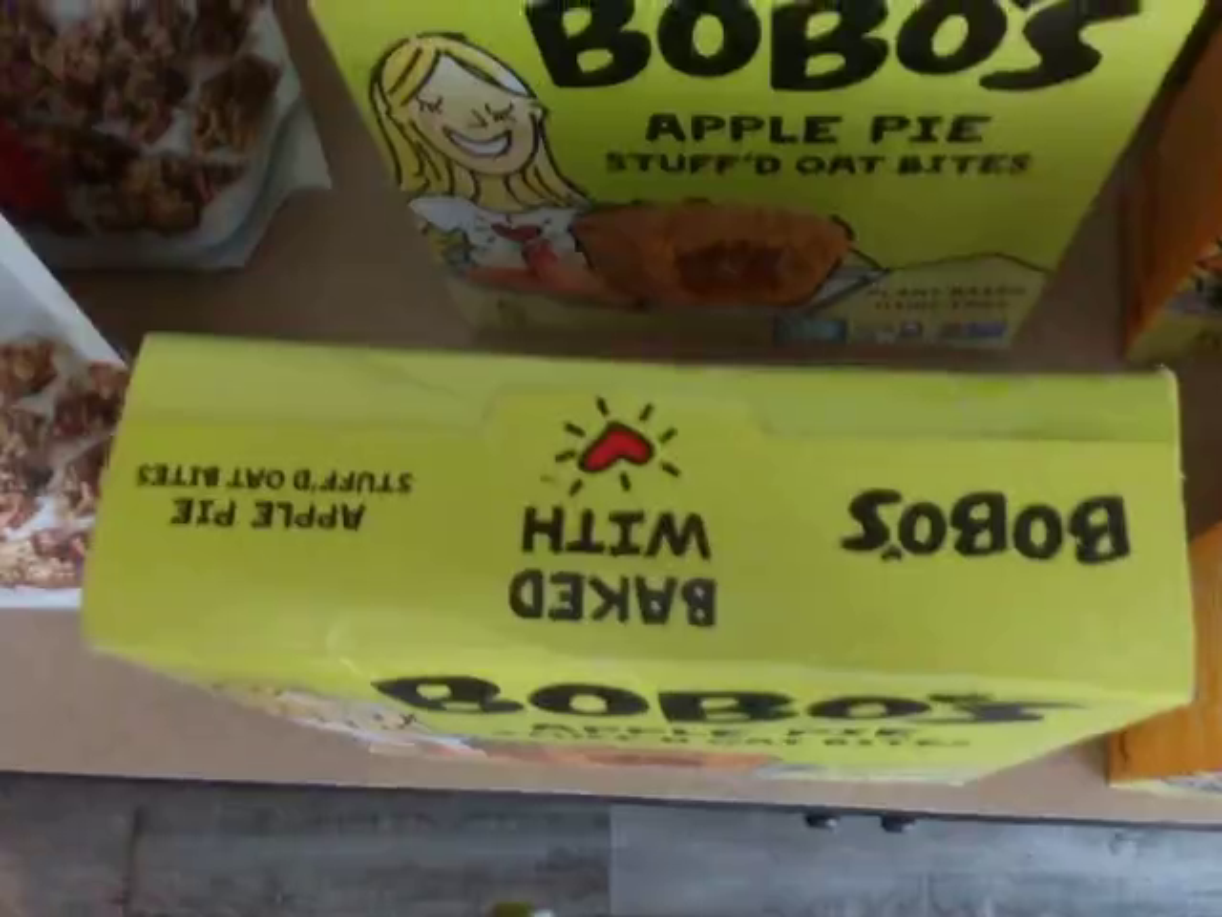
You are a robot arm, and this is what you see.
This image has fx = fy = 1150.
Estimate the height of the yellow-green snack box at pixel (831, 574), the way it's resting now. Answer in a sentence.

The yellow-green snack box at pixel (831, 574) rises 15.3 cm from the shelf.

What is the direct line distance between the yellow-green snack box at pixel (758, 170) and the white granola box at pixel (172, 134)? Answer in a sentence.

The segment joining the yellow-green snack box at pixel (758, 170) and the white granola box at pixel (172, 134) has a length of 15.5 cm.

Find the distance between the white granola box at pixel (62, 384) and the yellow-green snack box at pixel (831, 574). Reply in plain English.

Straight-line distance, the white granola box at pixel (62, 384) to the yellow-green snack box at pixel (831, 574): 17.1 cm.

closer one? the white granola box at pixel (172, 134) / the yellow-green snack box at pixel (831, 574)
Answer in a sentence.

Checking the white granola box at pixel (172, 134) against the yellow-green snack box at pixel (831, 574), the one with less depth is the yellow-green snack box.

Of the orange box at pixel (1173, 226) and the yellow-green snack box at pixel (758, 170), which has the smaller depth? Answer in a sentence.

Between the orange box at pixel (1173, 226) and the yellow-green snack box at pixel (758, 170), the one closer to the camera is the yellow-green snack box.

